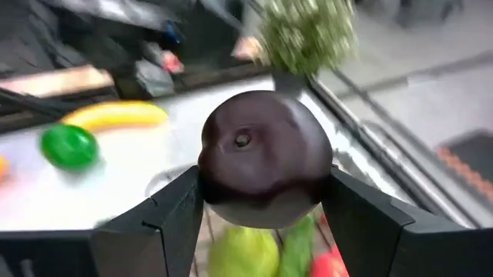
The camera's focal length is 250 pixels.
Question: open gripper how much for the dark round fruit? Give it in metres. Format: JSON
Answer: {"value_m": 0.051}

Question: i need the depth for the dark round fruit
Give it in metres. Format: JSON
Answer: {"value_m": 0.091}

